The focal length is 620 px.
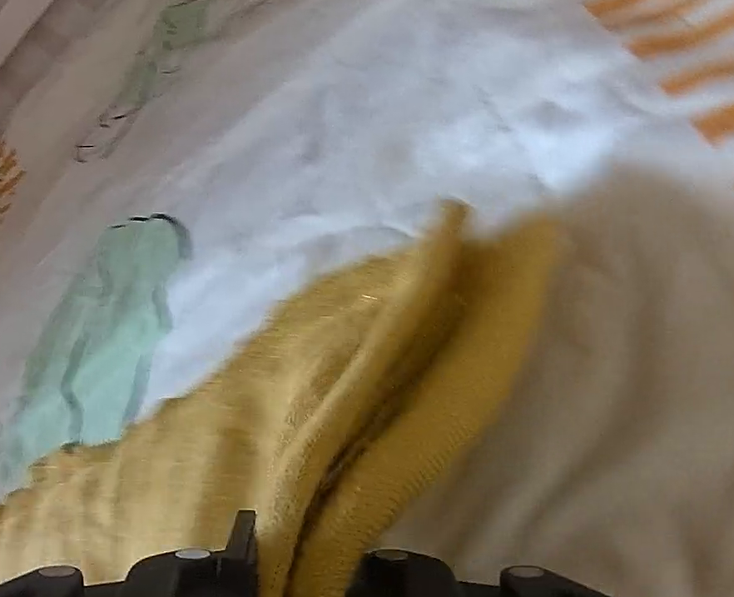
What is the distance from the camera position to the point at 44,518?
11.89 inches

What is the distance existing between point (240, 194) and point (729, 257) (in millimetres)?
265

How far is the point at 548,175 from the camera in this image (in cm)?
20.8

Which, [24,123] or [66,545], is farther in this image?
[24,123]

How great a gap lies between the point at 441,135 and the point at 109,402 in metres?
0.230

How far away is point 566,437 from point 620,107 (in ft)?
0.385

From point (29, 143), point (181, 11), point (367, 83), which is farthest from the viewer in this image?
point (29, 143)

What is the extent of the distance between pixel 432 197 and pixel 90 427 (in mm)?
237

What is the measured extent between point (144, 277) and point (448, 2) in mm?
248

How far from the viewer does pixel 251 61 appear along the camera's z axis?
1.519 feet

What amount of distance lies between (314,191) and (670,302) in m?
0.183

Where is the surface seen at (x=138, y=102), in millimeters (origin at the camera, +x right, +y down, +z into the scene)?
(-255, -234, 661)

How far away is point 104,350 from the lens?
0.362 m

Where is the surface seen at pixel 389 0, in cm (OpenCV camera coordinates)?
(1.8, -18.8, 36.1)

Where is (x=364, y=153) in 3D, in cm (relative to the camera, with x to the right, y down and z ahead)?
(0.0, -6.8, 28.6)

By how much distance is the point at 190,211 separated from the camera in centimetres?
38.6

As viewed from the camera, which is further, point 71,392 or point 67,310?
point 67,310

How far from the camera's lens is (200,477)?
8.45 inches

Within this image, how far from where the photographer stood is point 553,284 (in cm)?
17.7

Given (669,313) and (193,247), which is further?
(193,247)

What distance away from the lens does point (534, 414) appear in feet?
0.512

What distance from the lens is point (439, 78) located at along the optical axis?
28.0cm

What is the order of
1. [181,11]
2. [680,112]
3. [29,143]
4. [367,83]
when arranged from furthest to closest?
[29,143], [181,11], [367,83], [680,112]
